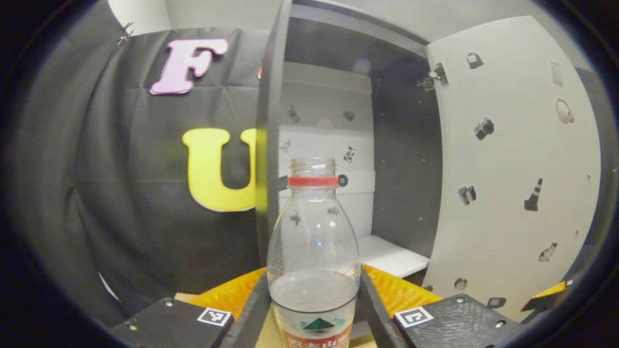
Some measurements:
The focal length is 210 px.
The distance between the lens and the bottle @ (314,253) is 4in.
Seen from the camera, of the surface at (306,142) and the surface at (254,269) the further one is the surface at (254,269).
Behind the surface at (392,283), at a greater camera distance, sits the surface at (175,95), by 20in.
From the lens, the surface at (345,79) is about 25in away.
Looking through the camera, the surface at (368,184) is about 26in away.
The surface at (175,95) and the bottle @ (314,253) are 34in apart.
